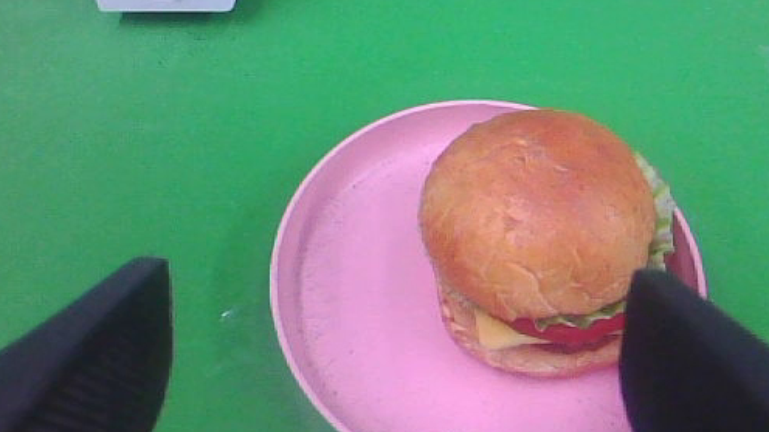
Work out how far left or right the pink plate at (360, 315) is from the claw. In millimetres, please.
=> 17 millimetres to the left
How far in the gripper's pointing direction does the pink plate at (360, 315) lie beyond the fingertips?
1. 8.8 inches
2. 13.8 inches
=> 1. 8.8 inches
